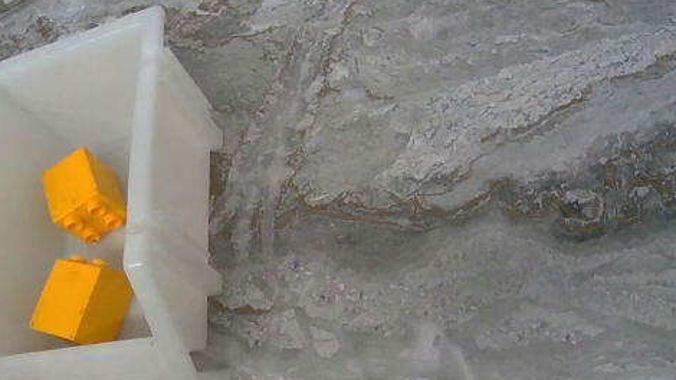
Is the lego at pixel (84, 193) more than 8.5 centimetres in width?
No
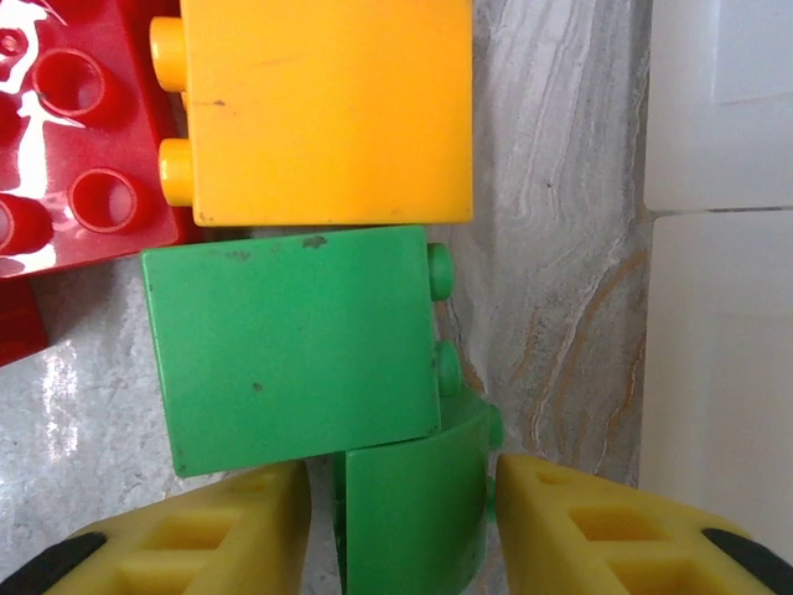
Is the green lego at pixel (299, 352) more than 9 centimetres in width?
No
